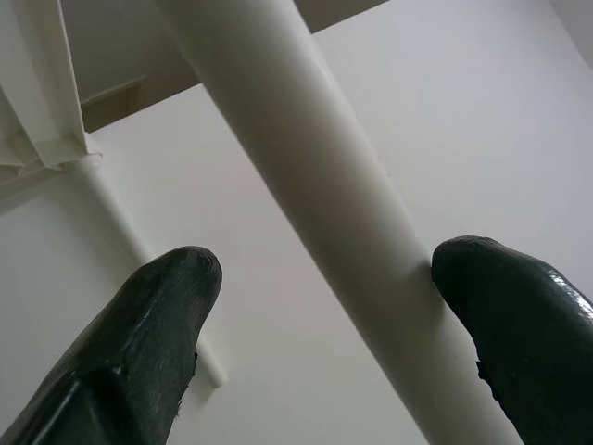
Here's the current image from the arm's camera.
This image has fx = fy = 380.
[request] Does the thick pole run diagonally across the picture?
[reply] Yes, it runs diagonally from the top left toward the bottom right.
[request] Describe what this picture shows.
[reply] Two dark, shiny gripper fingers sit on either side of a thick white tube, with a plain white surface behind it and a thinner white tube near a white bracket-like piece at the left.
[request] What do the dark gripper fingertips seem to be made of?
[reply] Rubber or soft plastic
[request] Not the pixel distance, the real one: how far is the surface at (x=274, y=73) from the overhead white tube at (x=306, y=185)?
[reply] approx 2.4 centimeters
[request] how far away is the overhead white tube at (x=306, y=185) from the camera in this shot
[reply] Estimated at 8.2 centimeters.
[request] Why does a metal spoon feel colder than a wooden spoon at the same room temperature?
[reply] Metal conducts heat away from your hand faster than wood does.
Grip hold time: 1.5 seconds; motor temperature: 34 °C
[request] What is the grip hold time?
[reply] 1.5 seconds
